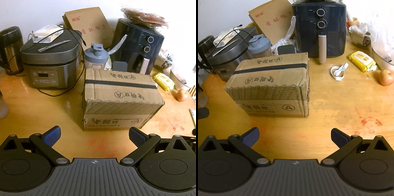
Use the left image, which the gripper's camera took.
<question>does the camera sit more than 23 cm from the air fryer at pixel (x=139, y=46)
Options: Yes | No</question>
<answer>Yes</answer>
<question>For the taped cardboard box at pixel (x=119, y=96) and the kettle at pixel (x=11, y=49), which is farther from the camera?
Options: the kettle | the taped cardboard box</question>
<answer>the kettle</answer>
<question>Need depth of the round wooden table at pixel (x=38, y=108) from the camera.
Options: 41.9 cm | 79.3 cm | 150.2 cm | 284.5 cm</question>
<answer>41.9 cm</answer>
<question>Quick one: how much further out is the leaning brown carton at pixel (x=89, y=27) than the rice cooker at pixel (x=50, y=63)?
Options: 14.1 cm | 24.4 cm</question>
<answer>24.4 cm</answer>
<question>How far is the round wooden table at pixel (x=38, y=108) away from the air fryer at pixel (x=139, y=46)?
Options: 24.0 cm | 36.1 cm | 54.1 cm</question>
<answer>54.1 cm</answer>
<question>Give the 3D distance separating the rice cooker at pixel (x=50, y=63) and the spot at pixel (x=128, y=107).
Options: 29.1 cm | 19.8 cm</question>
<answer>29.1 cm</answer>
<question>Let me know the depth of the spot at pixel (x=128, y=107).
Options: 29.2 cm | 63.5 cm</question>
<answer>29.2 cm</answer>
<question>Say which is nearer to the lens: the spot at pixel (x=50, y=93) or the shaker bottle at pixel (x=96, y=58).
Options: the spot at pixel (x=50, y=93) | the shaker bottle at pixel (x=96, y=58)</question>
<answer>the shaker bottle at pixel (x=96, y=58)</answer>
